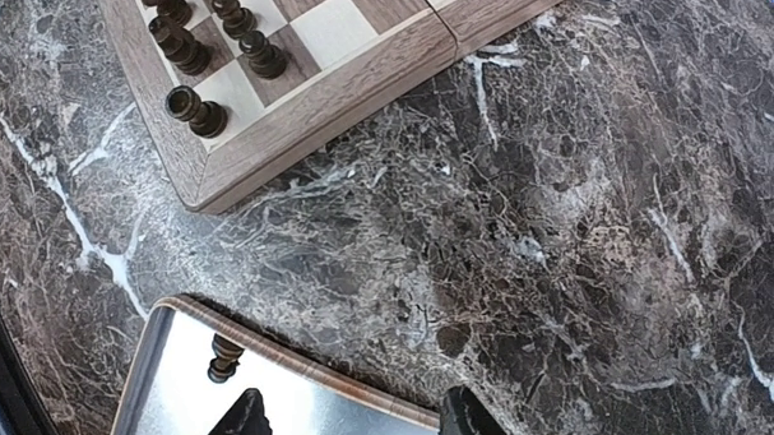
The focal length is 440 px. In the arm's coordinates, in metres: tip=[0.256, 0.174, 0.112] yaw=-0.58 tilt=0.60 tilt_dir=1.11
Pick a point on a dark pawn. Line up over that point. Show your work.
Dark pawn: pixel (268, 61)
Where the gripper would land: (375, 332)
Offset right in the picture ≈ -0.043 m
Offset up in the picture ≈ 0.117 m
Picture right, in the arm's axes = (cos(yaw), sin(yaw)) = (cos(-0.58), sin(-0.58)) = (0.836, -0.548)
Picture up, in the arm's axes = (-sin(yaw), cos(yaw)) = (0.548, 0.836)
Move = offset right * picture right + offset up * picture up = -0.043 * (0.836, -0.548) + 0.117 * (0.548, 0.836) = (0.028, 0.121) m
Goal = tip + move = (0.256, 0.174) + (0.028, 0.121) = (0.284, 0.295) m
Length of the move = sqrt(0.028^2 + 0.121^2) = 0.124 m
Lined up to begin with (within 0.02 m)? 0.124 >= 0.02, so no
